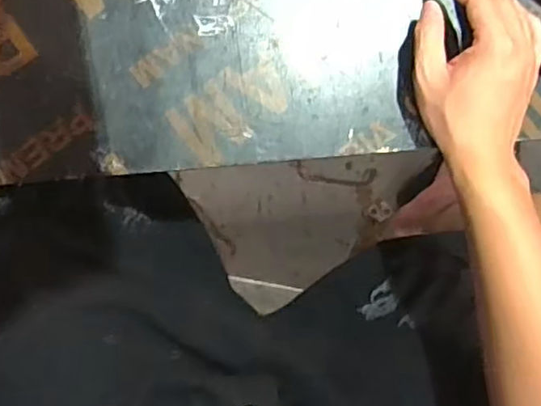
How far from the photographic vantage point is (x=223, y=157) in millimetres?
474

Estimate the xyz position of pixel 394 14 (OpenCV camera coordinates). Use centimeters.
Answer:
(10.0, -15.2, 48.6)

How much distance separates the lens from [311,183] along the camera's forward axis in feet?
3.92

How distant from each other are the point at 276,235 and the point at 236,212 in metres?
0.09

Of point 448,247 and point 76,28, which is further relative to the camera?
point 448,247

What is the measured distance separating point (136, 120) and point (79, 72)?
2.31 inches

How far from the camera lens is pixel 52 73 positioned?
471 millimetres

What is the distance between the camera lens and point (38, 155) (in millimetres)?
470

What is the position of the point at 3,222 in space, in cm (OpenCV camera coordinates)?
(-20.5, 1.4, 47.9)

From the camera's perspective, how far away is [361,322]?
559 mm

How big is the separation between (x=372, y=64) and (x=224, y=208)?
0.75 m

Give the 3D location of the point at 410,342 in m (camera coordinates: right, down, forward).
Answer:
(0.115, 0.112, 0.526)

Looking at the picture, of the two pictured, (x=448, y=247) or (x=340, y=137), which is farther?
(x=448, y=247)

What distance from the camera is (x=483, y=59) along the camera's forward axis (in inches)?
16.79

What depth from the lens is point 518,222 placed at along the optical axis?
0.43m

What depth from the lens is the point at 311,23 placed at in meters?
0.48

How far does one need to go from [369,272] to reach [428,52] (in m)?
0.22

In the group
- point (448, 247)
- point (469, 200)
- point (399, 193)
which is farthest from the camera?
point (399, 193)

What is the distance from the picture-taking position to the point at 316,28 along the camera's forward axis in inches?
19.08

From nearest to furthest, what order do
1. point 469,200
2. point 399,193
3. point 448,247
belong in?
point 469,200, point 448,247, point 399,193

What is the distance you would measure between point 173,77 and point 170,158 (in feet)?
0.21

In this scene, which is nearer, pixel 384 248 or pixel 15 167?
pixel 15 167

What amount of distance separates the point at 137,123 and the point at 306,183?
744 millimetres
